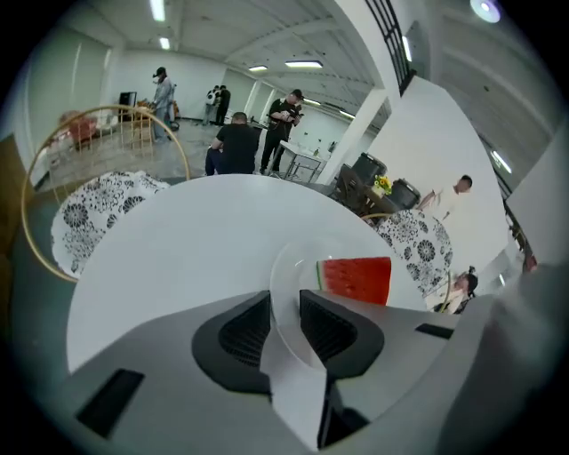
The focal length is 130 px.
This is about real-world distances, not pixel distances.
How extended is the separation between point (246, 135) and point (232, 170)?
0.39m

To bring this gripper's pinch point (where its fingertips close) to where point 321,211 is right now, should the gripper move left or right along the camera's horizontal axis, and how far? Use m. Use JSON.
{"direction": "right", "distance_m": 0.064}

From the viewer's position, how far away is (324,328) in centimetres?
7.0

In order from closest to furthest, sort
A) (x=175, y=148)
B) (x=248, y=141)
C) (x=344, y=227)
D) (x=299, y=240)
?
1. (x=299, y=240)
2. (x=344, y=227)
3. (x=248, y=141)
4. (x=175, y=148)

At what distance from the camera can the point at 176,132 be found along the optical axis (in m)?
2.39

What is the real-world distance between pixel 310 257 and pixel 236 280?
9.7cm

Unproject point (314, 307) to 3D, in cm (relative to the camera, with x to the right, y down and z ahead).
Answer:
(1.9, 5.4, 8.0)

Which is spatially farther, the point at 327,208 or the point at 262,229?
the point at 327,208

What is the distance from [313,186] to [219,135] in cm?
171.7

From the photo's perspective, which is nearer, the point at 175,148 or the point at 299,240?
the point at 299,240

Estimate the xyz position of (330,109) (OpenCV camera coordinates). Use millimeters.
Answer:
(1626, -4254, 3830)

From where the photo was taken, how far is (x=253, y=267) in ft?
0.43

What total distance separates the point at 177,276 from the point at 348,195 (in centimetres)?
138.2

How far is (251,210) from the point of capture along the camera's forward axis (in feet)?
0.61

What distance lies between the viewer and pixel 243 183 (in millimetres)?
220

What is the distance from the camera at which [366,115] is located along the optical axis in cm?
176.0

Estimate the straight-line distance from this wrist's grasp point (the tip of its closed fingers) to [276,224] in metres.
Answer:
0.10

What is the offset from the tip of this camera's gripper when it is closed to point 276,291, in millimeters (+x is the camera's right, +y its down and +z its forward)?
(-17, 10, 15)

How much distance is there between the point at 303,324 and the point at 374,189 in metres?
1.25

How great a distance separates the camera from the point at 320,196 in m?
0.31

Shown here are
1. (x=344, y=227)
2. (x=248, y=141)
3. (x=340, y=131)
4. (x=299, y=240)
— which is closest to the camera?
(x=299, y=240)

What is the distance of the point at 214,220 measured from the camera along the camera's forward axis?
0.15m

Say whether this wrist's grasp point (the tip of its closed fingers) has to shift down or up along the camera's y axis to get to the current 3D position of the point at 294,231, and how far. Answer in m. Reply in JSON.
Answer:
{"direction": "up", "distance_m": 0.046}

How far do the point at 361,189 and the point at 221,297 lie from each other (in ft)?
4.40

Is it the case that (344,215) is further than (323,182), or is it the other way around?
(323,182)

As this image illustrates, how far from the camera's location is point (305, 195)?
0.916 feet

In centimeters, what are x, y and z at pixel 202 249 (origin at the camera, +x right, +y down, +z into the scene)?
(-8.2, 2.3, 11.9)
